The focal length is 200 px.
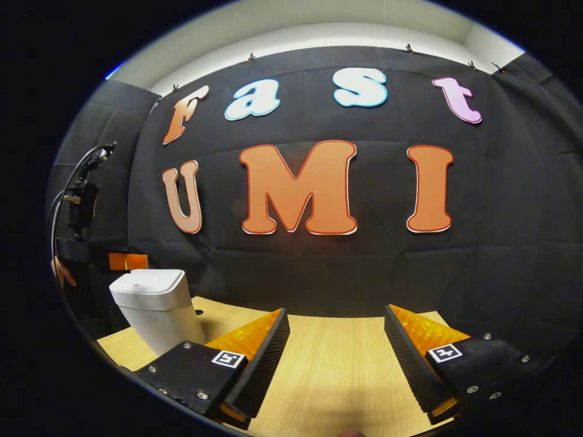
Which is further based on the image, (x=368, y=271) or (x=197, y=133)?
(x=197, y=133)

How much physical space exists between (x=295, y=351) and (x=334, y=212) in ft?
1.517

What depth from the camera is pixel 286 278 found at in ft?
1.970

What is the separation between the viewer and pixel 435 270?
1.509 feet

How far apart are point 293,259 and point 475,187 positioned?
64.7 cm

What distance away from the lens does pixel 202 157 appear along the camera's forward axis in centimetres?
64.7

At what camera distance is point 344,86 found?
0.492 meters

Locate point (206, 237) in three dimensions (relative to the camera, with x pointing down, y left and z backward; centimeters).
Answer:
(7.6, 32.0, -67.2)

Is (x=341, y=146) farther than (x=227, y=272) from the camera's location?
No

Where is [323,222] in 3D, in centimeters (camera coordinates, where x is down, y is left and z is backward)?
(1.2, -9.0, -53.2)

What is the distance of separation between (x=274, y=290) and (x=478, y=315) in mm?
829

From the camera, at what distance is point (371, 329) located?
48.4cm

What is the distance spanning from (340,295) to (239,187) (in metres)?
0.505

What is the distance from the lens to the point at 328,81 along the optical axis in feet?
1.653

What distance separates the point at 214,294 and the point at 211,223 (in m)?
0.343

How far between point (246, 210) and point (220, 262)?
0.252 metres

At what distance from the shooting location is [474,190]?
398 millimetres

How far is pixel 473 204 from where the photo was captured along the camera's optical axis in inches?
15.84

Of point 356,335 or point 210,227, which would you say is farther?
point 210,227

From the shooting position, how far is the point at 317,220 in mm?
536

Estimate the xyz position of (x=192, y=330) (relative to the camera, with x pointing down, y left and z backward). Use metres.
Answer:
(0.325, 0.285, -0.388)
